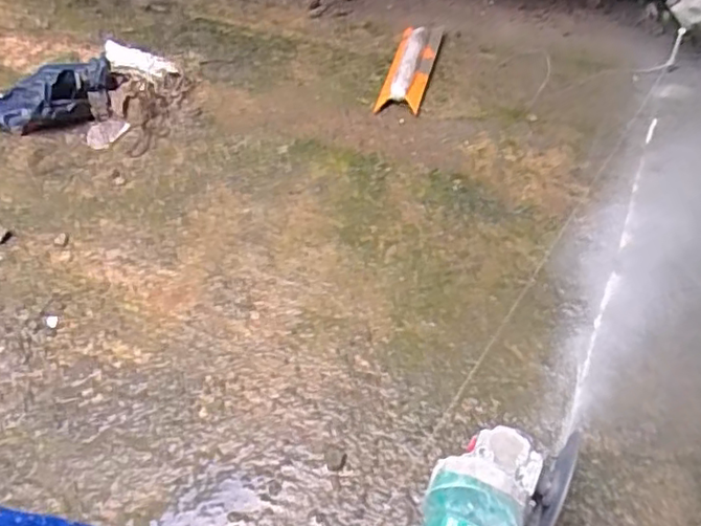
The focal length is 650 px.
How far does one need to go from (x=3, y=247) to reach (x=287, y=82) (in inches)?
16.45

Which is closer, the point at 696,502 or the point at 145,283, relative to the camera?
the point at 696,502

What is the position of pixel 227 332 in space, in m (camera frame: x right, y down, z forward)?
(-0.124, 0.070, 0.653)

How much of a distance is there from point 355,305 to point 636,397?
0.898 feet

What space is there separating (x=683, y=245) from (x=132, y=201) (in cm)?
62.0

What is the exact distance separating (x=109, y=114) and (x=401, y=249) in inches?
18.26

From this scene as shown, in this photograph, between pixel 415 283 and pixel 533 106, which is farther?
pixel 533 106

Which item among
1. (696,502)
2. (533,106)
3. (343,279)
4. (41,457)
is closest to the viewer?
(696,502)

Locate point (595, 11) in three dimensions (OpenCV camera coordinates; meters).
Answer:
(0.345, -0.354, 0.907)

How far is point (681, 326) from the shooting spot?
0.61m

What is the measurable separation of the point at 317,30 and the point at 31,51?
1.447 feet

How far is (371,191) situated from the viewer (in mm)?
754

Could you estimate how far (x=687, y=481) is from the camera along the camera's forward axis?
52.3 cm

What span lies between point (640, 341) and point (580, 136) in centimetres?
27.8

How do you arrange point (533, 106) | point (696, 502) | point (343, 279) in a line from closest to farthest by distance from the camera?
1. point (696, 502)
2. point (343, 279)
3. point (533, 106)

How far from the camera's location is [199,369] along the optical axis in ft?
2.06

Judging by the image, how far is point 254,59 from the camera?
0.93m

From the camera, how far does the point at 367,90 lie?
0.86m

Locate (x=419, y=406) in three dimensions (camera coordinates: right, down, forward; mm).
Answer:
(62, 130, 585)

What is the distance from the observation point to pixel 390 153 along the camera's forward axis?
2.591 feet

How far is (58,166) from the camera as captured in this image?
833 mm

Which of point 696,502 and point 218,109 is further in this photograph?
point 218,109

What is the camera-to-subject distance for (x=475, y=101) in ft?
2.72
